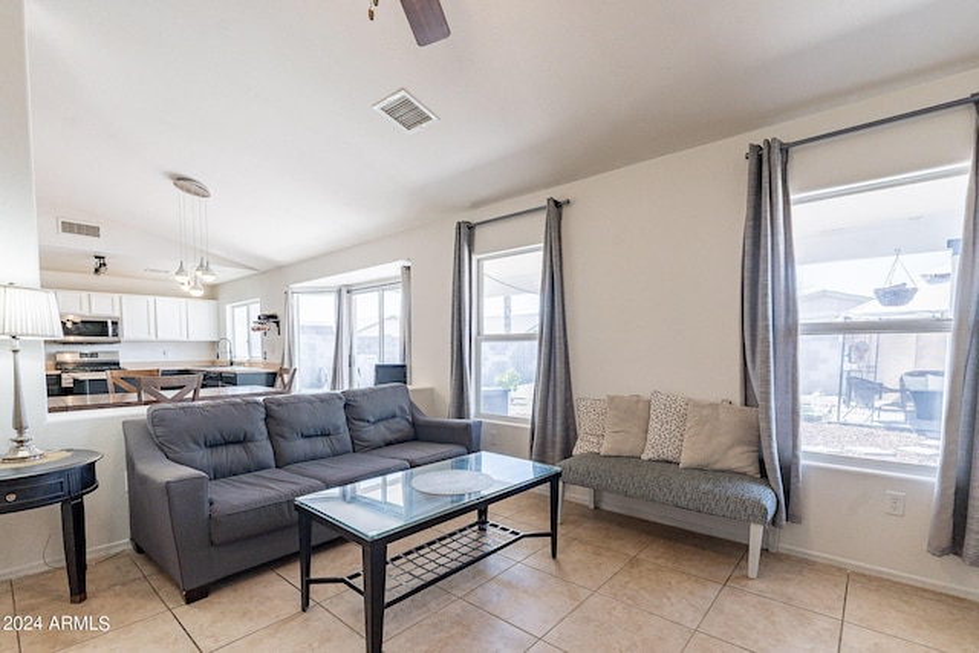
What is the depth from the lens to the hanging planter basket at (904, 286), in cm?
244.7
